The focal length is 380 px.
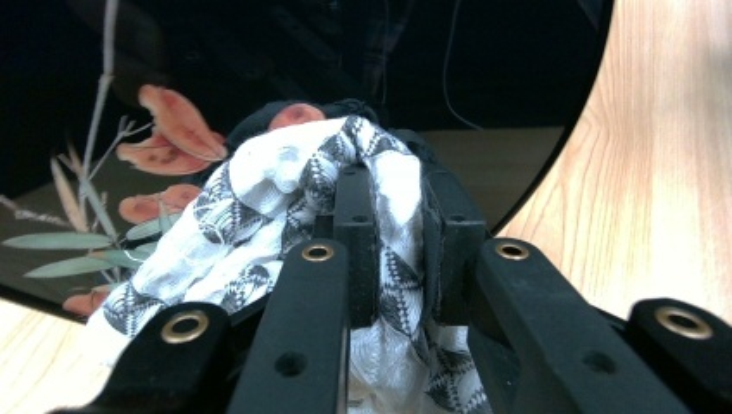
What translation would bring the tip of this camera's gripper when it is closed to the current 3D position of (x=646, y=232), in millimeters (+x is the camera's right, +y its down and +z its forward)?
(115, 15, 51)

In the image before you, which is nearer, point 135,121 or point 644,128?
point 135,121

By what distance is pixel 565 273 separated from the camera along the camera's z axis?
149mm

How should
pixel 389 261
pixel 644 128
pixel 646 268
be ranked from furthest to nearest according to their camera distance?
1. pixel 644 128
2. pixel 646 268
3. pixel 389 261

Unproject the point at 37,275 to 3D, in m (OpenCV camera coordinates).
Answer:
(-0.080, 0.016, 0.090)

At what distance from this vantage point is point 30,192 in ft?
0.260

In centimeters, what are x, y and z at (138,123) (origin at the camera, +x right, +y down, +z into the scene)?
(-4.9, -1.8, 8.0)

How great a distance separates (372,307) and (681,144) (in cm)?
20.1

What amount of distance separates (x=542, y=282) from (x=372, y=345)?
0.119ft

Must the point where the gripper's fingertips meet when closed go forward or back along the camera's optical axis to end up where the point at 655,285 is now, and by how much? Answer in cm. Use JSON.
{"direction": "forward", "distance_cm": 3.5}

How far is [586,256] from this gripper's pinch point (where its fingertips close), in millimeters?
100

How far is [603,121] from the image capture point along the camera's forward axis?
20.4cm

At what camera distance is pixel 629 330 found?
58 mm

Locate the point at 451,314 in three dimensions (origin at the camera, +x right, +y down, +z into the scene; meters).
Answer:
(0.018, 0.023, 0.079)

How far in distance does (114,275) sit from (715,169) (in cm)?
24.4

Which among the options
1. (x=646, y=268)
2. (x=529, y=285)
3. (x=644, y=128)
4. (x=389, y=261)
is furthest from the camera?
(x=644, y=128)

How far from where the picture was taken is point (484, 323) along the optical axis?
0.071 meters

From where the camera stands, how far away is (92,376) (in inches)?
5.47

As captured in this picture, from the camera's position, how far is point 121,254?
89 mm

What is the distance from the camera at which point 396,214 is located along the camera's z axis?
86 mm

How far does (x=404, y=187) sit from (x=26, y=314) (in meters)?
0.175

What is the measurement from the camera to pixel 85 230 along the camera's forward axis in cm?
8.8

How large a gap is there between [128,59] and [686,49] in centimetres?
31.2

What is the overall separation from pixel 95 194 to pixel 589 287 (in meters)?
0.164

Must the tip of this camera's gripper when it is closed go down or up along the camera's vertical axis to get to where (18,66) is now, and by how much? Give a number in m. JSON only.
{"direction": "up", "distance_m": 0.021}
